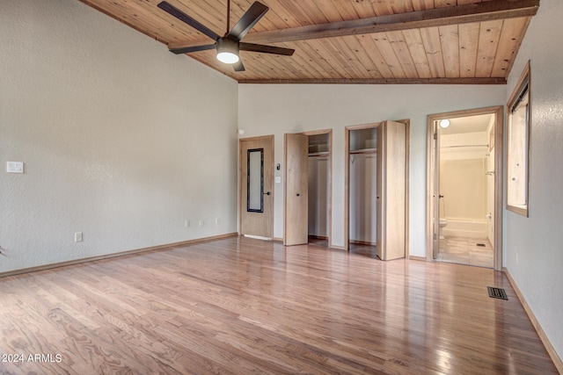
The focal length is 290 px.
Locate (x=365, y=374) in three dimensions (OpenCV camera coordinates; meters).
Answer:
(0.46, 1.02, 1.57)

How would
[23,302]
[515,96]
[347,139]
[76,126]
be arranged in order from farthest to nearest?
[347,139] → [76,126] → [515,96] → [23,302]

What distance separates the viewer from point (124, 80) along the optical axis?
4.31m

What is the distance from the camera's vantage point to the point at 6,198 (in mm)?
3266

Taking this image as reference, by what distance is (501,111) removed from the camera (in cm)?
365

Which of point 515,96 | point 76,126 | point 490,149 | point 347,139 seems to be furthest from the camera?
point 490,149

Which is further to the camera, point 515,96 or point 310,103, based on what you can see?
point 310,103

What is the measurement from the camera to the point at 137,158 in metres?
4.48

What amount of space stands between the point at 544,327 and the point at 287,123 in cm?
450

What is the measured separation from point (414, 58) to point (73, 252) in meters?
5.01

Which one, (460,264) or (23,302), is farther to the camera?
(460,264)

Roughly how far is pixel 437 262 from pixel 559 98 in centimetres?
287

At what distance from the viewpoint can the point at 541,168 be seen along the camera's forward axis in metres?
2.13

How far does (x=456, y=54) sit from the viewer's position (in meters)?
3.24

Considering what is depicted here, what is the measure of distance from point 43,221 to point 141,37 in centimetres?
302

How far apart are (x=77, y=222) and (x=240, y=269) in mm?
2274

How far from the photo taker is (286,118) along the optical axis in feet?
18.2

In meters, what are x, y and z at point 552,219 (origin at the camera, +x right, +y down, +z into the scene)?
(1.75, 0.21, 1.87)

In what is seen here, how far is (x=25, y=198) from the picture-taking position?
11.1 feet

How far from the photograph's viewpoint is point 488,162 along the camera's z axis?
6254 mm

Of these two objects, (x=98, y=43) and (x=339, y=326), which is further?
(x=98, y=43)

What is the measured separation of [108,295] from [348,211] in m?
3.52

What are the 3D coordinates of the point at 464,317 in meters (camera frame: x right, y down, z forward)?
(1.45, 1.04, 2.30)
